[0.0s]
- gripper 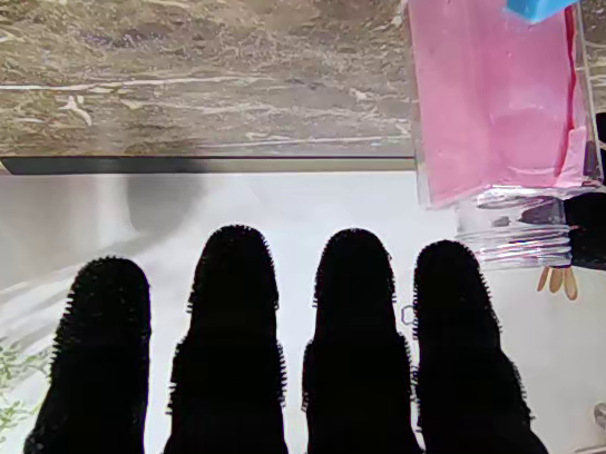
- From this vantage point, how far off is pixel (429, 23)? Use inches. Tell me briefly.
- Looking through the camera, pixel (429, 23) is about 10.0 inches away.
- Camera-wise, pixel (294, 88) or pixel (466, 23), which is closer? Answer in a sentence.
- Checking pixel (294, 88) against pixel (466, 23), the one with less depth is pixel (466, 23).
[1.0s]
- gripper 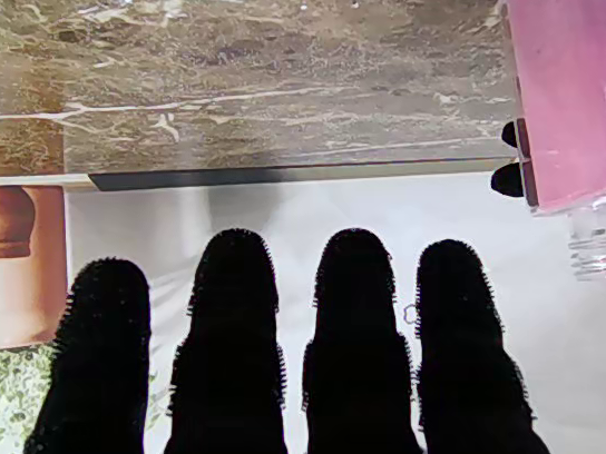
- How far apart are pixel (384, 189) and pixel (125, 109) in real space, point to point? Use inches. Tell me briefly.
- The distance of pixel (384, 189) from pixel (125, 109) is about 15.1 inches.
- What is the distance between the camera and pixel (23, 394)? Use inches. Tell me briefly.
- The z-distance from the camera to pixel (23, 394) is 24.7 inches.
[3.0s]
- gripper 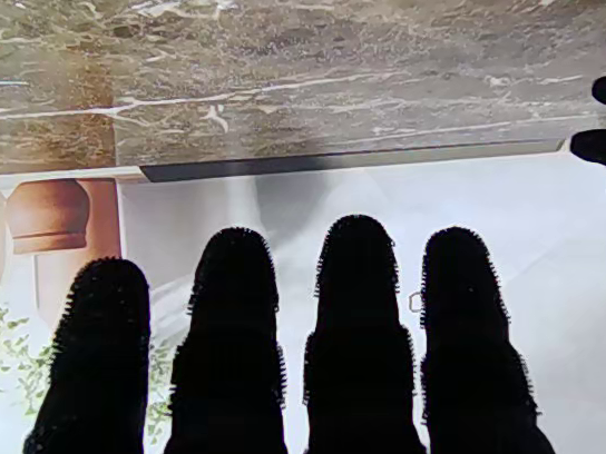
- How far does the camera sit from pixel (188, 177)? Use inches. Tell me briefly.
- Looking through the camera, pixel (188, 177) is about 25.8 inches away.
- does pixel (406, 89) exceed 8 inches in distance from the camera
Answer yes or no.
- yes
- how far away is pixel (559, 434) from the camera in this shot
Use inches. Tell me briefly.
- Looking through the camera, pixel (559, 434) is about 26.7 inches away.
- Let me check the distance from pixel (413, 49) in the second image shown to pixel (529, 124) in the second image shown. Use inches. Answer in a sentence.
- Pixel (529, 124) in the second image shown lies at a distance from pixel (413, 49) in the second image shown of about 4.0 inches.
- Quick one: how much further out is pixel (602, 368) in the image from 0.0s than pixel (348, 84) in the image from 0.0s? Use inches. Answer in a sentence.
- From the viewpoint, pixel (602, 368) in the image from 0.0s is farther than pixel (348, 84) in the image from 0.0s by approximately 15.1 inches.
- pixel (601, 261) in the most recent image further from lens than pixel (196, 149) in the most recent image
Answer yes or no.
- yes
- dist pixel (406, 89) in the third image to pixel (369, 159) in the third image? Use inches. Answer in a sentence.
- distance from pixel (406, 89) in the third image to pixel (369, 159) in the third image is roughly 10.8 inches
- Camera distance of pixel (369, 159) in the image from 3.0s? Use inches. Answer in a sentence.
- The depth of pixel (369, 159) in the image from 3.0s is 26.8 inches.
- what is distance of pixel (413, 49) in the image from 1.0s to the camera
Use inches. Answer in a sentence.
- Judging by eye, pixel (413, 49) in the image from 1.0s is 12.8 inches from the camera.
